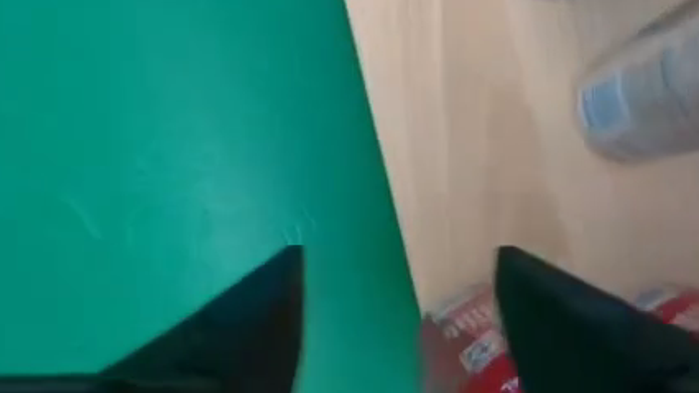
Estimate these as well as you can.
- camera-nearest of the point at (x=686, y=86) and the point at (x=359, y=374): The point at (x=686, y=86)
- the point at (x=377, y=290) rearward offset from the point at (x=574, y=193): 4.5 cm
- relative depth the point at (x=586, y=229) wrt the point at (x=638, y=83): 4.5 cm
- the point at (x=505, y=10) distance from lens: 24.1 cm
